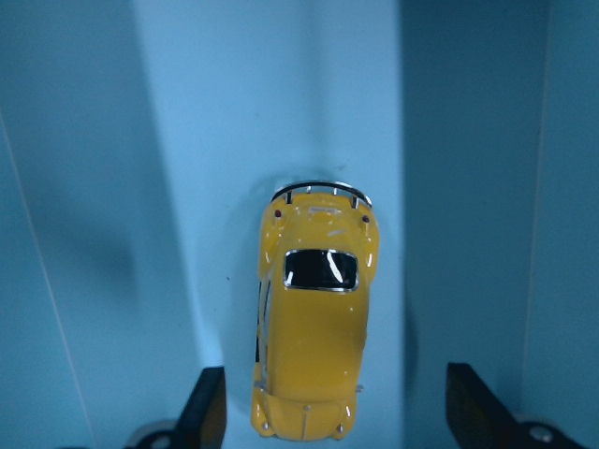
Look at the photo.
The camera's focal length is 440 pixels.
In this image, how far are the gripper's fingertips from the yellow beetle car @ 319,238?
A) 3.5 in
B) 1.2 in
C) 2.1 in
C
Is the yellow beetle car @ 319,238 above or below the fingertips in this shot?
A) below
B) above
B
